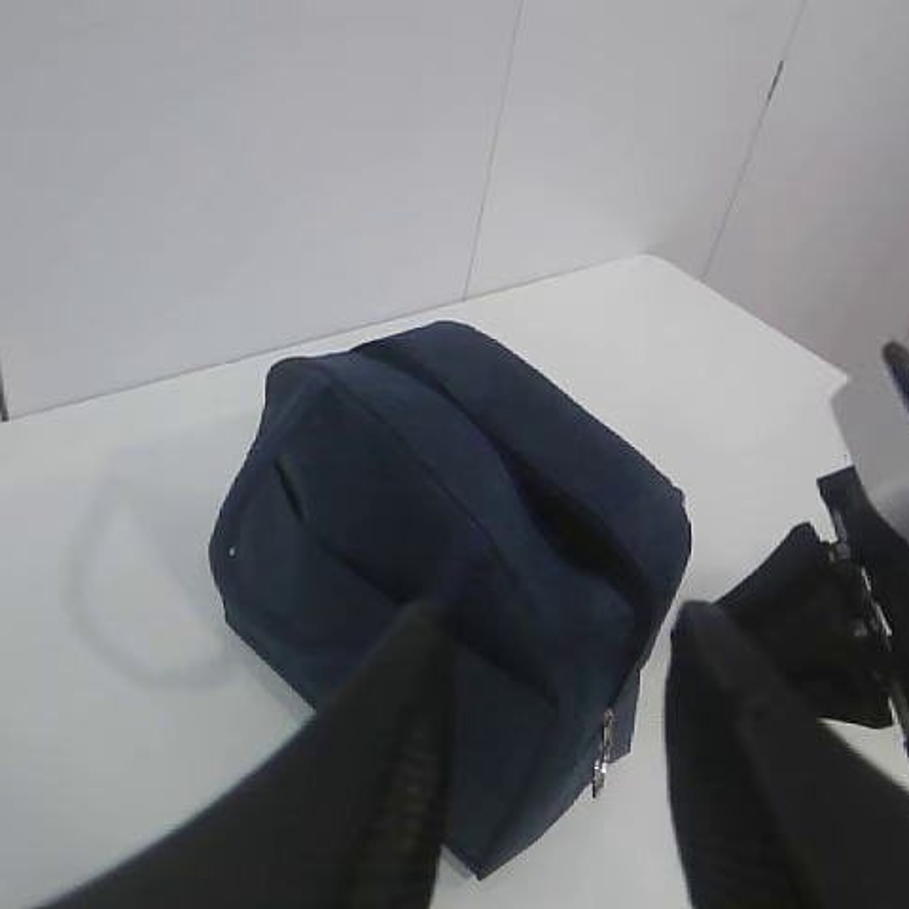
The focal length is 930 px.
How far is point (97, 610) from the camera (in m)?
0.51
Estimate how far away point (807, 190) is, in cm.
109.4
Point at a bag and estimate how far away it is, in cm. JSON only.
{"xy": [449, 495], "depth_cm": 38.7}
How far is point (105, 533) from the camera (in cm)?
55.7
